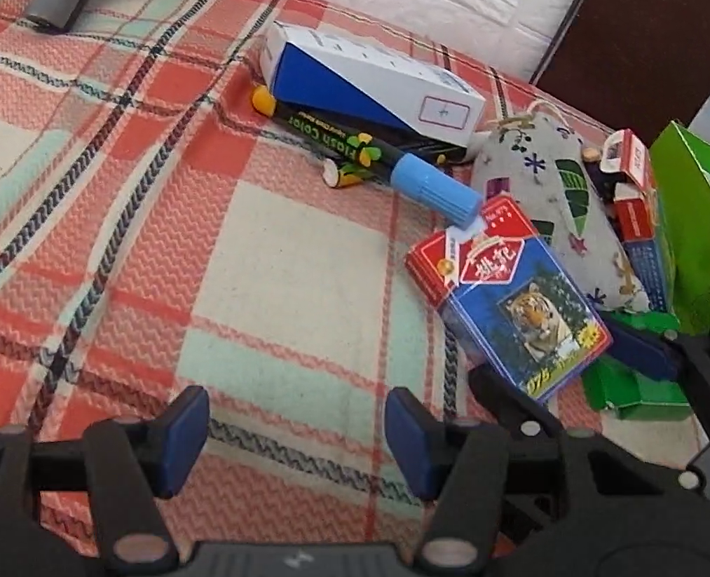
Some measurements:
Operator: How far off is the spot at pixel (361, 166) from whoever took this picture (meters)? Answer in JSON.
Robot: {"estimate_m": 0.243}
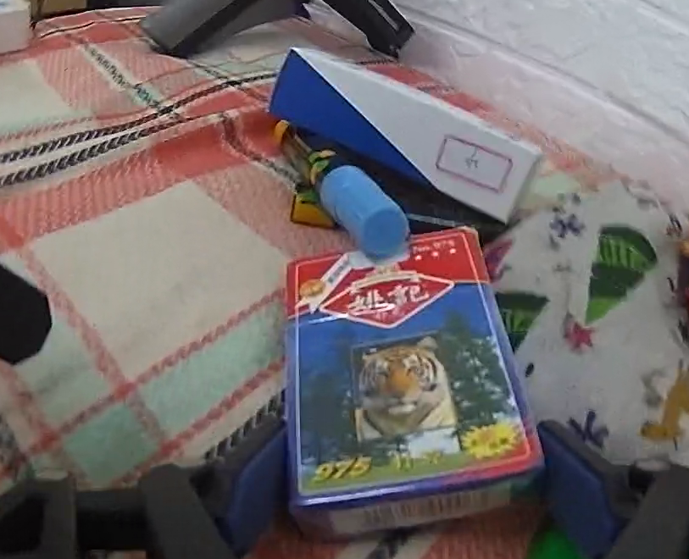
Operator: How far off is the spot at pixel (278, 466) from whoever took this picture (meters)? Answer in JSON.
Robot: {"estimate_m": 0.127}
